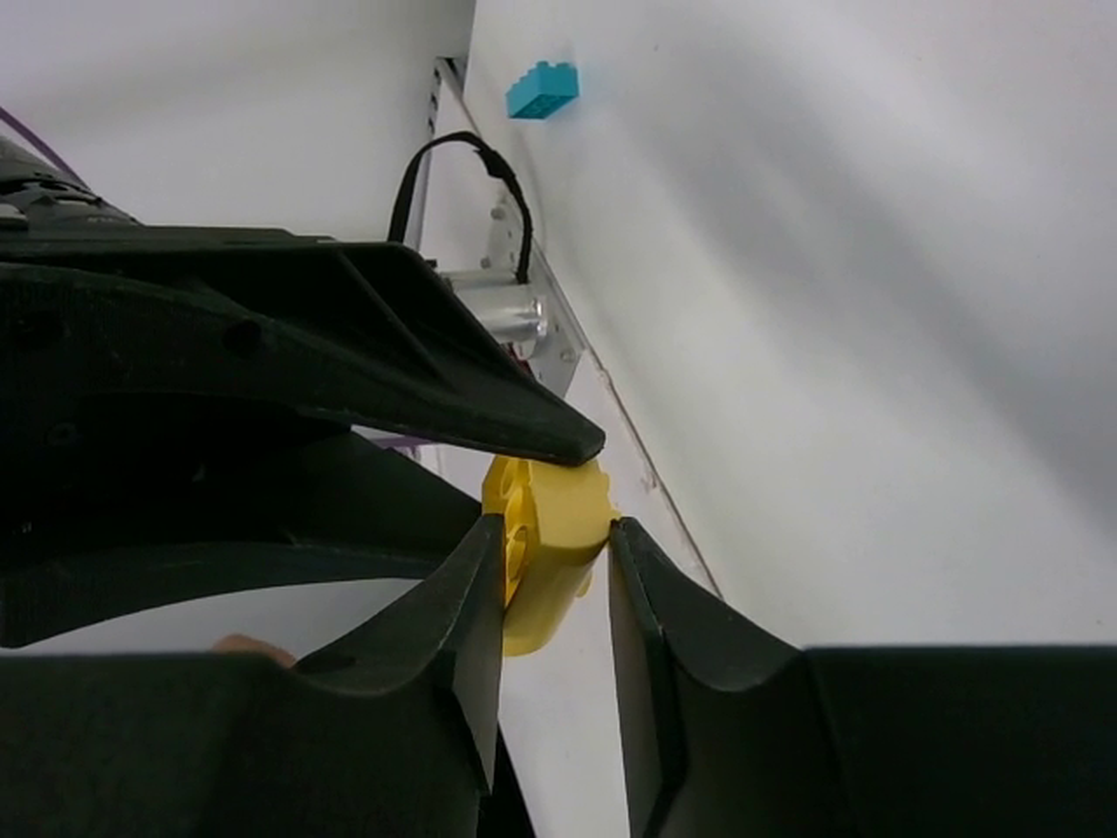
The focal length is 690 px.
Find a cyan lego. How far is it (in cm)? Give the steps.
Position in the image: (548, 88)
Opposite edges: (528, 72), (555, 110)
Size in pixels = √((555 − 528)² + (110 − 72)²) = 47 px
Real size ≈ 3.4 cm
Depth = focal length × real size / size in pixels = 690 × 3.4 / 47 = 49.9 cm
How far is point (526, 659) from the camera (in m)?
0.781
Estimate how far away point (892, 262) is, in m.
0.286
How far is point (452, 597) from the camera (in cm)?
9.5
